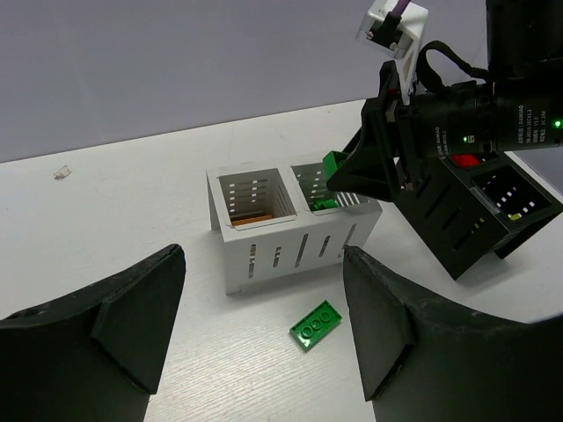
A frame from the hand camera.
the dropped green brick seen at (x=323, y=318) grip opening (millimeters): 32
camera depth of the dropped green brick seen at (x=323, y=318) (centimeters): 45
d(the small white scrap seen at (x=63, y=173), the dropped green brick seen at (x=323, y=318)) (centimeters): 46
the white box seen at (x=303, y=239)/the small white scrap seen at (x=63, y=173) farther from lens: small white scrap
